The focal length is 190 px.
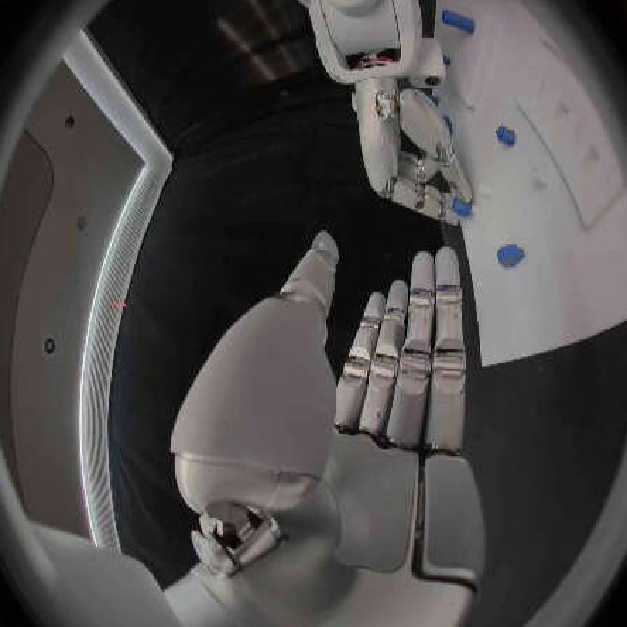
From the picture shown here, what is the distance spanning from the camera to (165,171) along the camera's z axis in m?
1.157

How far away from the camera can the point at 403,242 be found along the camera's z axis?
2.217 ft

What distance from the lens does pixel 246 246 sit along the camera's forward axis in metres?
0.818

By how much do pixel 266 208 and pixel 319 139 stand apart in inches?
18.76

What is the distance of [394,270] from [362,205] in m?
0.276

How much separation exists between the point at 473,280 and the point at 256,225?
852 millimetres

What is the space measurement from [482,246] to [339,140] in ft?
3.304

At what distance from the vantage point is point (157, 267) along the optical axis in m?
0.921

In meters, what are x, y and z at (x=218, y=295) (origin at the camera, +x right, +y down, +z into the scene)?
(-0.416, -0.064, 0.780)

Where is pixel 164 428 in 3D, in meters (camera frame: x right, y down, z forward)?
(-0.687, 0.417, 0.663)

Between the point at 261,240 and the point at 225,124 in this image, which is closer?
the point at 261,240

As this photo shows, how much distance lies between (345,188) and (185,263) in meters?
0.854

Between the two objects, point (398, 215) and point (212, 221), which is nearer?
point (398, 215)

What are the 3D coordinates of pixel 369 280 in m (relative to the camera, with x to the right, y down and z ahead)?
(0.199, -0.096, 0.668)

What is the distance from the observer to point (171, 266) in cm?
89.5

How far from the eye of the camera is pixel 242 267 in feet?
2.601

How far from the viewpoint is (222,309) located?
75.8 cm

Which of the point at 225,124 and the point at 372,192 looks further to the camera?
the point at 225,124

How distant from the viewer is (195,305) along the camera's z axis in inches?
31.22

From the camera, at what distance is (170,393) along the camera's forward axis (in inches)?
27.68

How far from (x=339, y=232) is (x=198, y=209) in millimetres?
857
